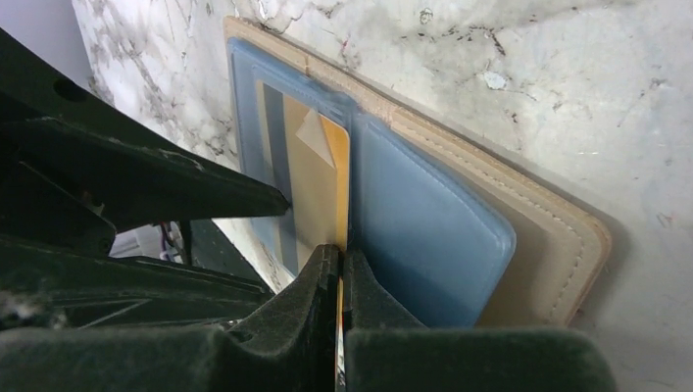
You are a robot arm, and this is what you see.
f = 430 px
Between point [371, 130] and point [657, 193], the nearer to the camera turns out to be point [657, 193].
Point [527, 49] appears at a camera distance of 0.080 metres.
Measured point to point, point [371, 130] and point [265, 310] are 0.057 metres apart.
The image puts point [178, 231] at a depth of 0.377 metres.
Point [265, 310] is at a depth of 0.088 metres.
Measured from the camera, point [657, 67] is 0.064 metres away.
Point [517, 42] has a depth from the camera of 0.082 metres.
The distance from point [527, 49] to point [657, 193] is 0.035 metres.
